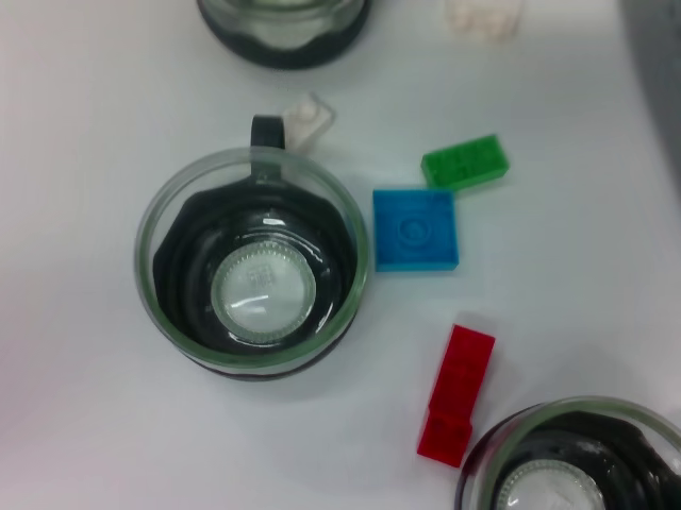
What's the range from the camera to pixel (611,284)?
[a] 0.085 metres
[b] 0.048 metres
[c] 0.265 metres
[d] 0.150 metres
[c]
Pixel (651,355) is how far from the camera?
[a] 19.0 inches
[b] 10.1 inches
[b]
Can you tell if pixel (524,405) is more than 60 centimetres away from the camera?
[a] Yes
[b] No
[b]
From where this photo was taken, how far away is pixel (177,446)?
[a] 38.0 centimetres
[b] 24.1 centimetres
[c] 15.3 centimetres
[b]
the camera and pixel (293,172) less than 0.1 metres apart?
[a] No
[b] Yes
[a]
